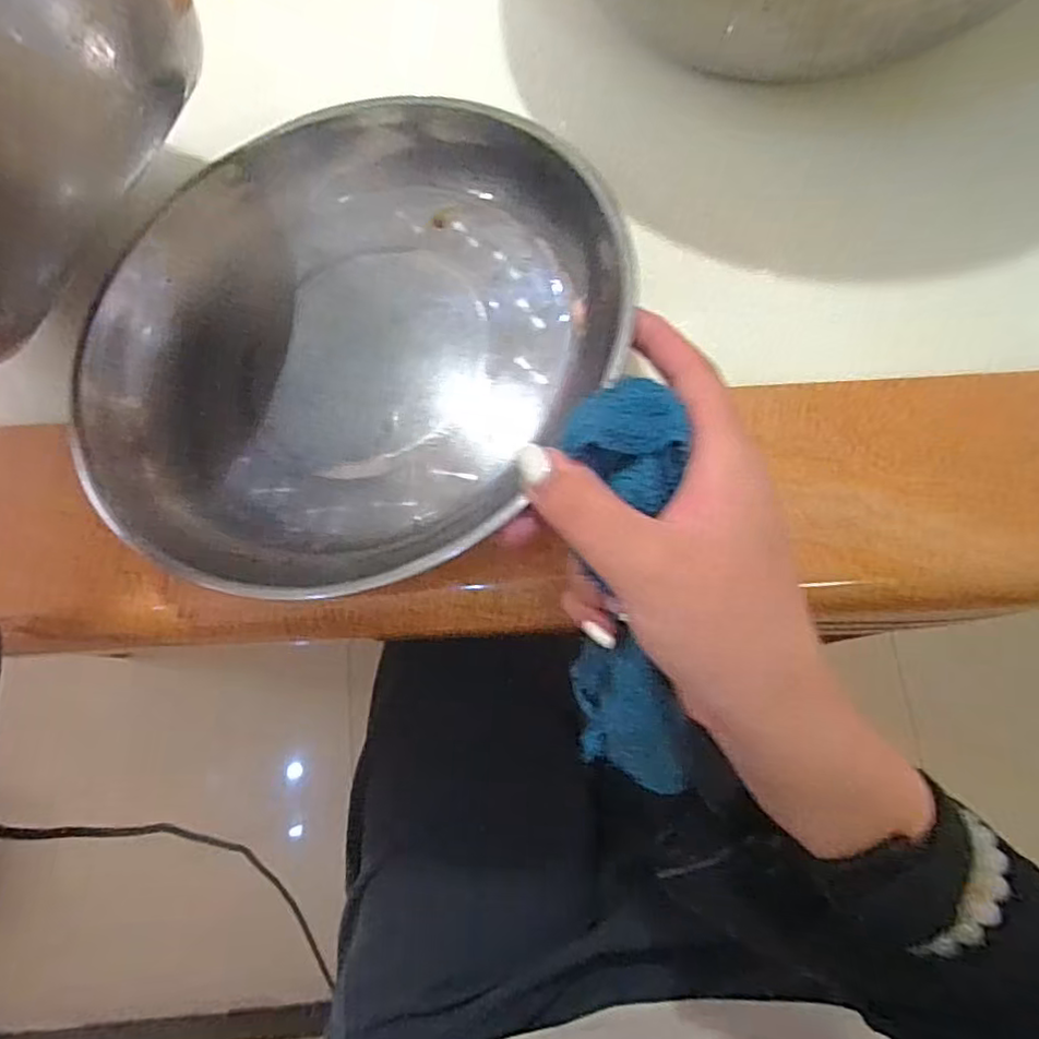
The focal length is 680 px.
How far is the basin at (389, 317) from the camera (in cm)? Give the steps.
Edge pixels: (75, 349), (626, 349)
True span ≈ 22.3 cm
Span in the image = 626 - 75 = 551 px
Distance from the camera = focal length * true span / span in the image = 680 * 22.3 / 551 = 27.5 cm
